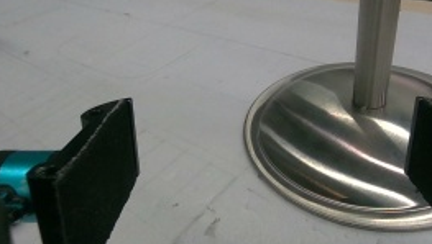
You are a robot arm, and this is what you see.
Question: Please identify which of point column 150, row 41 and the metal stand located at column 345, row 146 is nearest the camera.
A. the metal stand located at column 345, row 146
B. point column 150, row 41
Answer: A

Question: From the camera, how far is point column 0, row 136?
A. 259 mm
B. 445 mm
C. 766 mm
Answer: A

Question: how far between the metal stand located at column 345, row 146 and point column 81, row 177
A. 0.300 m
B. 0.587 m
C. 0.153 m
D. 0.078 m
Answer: C

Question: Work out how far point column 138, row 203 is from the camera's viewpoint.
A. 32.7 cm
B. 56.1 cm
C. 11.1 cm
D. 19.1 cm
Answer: D

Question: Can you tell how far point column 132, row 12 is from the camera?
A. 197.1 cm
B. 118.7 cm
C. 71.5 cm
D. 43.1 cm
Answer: D

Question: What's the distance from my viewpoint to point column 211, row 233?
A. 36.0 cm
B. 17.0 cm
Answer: B

